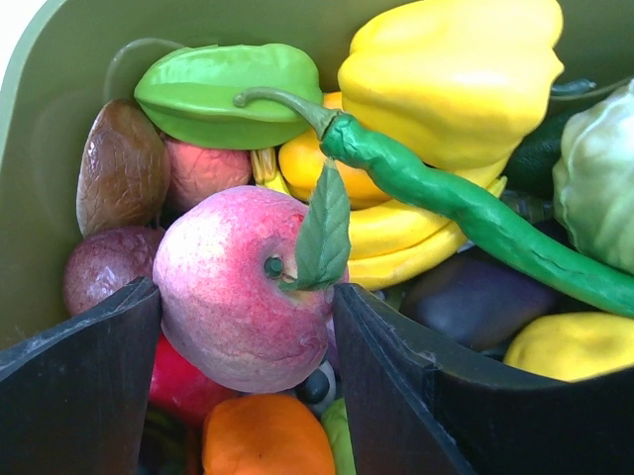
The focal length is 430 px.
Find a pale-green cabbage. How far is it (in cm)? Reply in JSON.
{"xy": [619, 178], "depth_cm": 18.0}
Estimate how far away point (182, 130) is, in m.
0.231
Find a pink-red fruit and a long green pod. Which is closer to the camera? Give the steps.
Pink-red fruit: at (234, 246), depth ≈ 12.9 cm
Long green pod: at (472, 213), depth ≈ 19.7 cm
Depths: 12.9 < 19.7
Closer: pink-red fruit
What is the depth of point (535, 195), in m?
0.265
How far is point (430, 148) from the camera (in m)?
0.200
